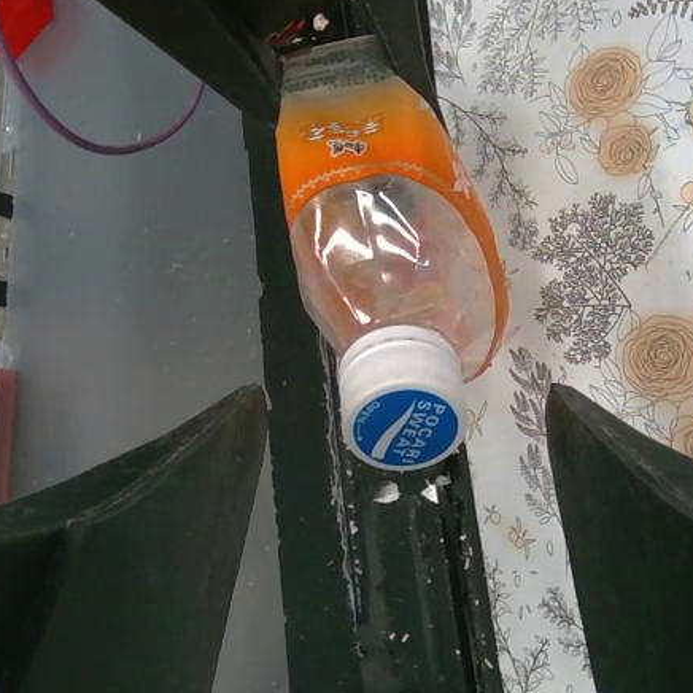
Please work out how wide the white cap is.
Answer:
roughly 0.029 m
